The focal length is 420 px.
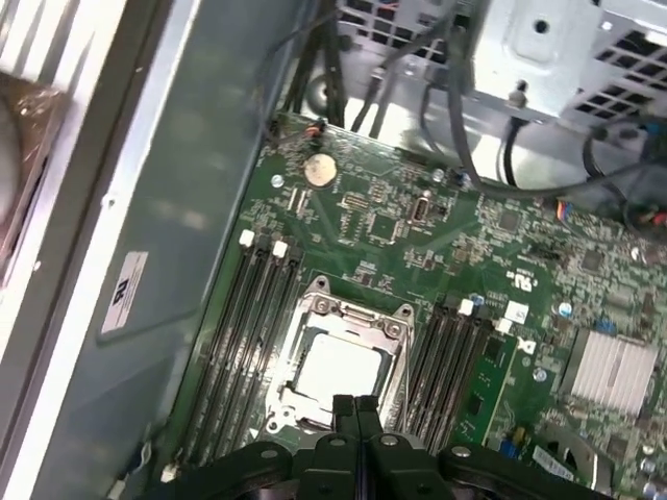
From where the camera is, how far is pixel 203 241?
0.219 metres

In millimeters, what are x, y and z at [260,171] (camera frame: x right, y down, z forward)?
(-45, -52, 260)

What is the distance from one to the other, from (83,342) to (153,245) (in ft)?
0.186

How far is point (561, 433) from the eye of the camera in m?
0.219

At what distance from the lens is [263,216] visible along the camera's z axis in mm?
259

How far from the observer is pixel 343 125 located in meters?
0.271

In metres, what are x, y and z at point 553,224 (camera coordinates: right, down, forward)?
(0.141, -0.019, 0.259)

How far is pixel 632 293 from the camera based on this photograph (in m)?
0.259

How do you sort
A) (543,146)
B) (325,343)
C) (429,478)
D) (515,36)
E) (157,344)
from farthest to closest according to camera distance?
(543,146) > (325,343) > (157,344) > (515,36) > (429,478)

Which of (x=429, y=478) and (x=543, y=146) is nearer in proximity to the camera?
(x=429, y=478)

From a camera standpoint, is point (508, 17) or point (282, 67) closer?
point (508, 17)

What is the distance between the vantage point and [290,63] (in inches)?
10.47

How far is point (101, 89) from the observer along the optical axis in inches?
4.32

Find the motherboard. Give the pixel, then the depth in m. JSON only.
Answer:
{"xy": [418, 240], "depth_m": 0.259}

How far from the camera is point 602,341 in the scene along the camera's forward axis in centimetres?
24.8

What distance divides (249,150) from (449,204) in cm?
12.7

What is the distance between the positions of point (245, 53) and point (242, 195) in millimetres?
90
